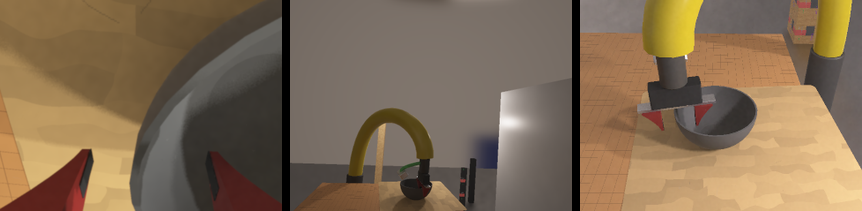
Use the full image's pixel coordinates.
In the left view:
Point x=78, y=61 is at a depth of 12.9 centimeters.
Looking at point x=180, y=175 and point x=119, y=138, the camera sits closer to point x=180, y=175.
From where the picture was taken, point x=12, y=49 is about 12.5 centimeters away.
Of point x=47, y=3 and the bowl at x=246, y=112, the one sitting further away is the bowl at x=246, y=112.
